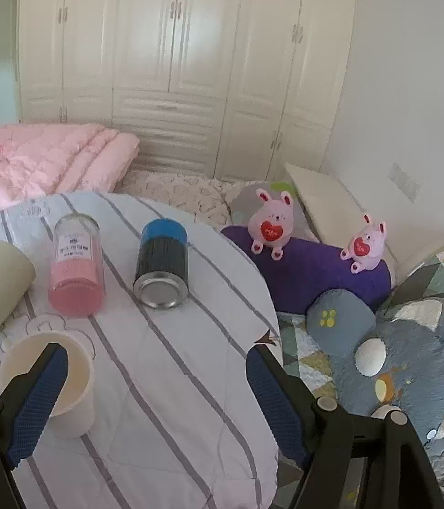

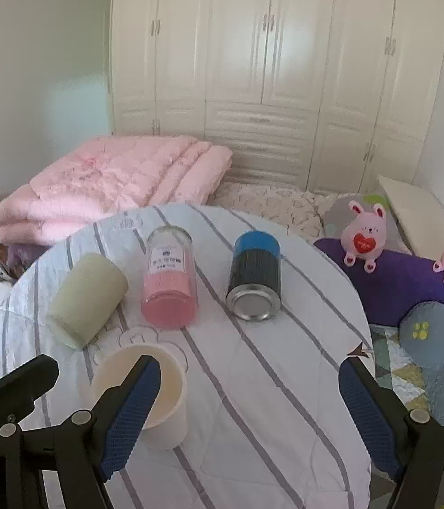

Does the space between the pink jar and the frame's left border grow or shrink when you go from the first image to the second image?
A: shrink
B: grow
B: grow
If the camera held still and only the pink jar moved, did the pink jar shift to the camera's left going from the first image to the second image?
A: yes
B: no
B: no
